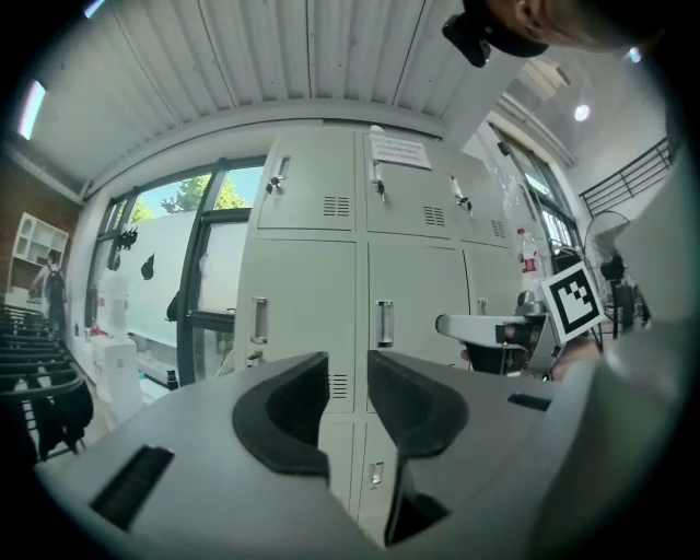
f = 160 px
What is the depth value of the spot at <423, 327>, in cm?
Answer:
Maybe 37.9 centimeters.
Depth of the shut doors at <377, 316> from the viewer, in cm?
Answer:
I'd estimate 37.7 centimeters.
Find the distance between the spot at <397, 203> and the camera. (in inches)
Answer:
That's 17.5 inches.
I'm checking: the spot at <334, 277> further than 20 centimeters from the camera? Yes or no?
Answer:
yes
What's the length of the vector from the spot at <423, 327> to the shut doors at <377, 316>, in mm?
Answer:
Estimated: 122 millimeters.
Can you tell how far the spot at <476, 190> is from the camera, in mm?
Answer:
I'd say 496 millimeters.
